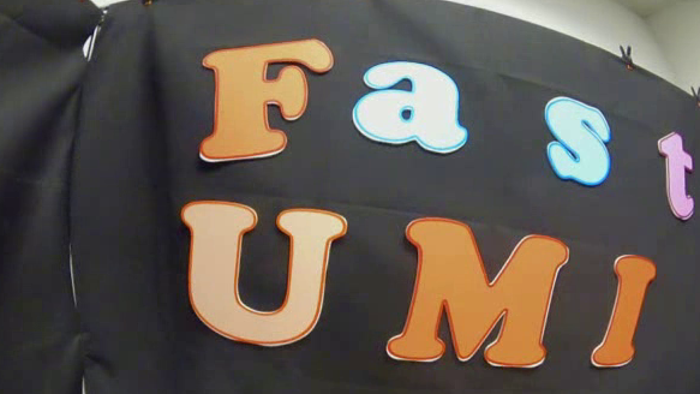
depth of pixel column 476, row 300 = 0.715m.
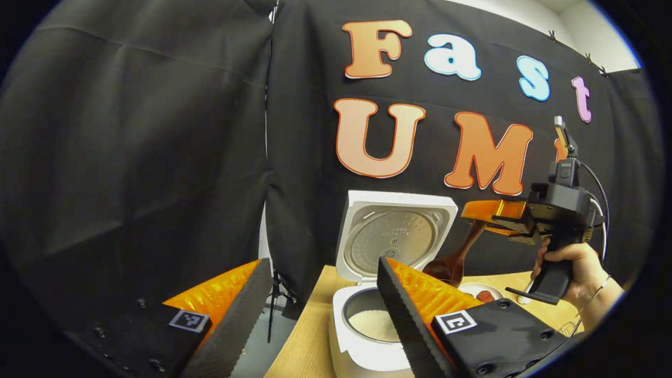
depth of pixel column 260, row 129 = 0.837m.
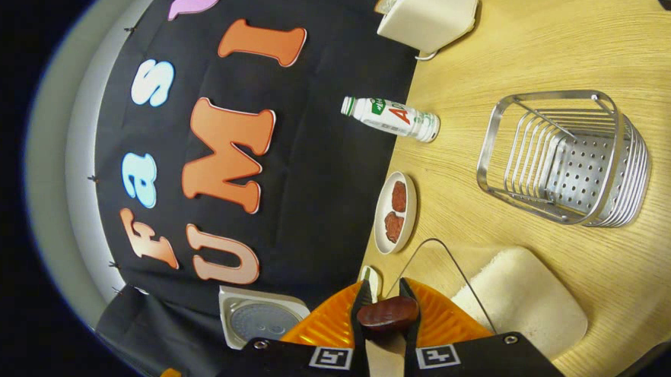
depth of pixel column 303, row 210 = 0.814m.
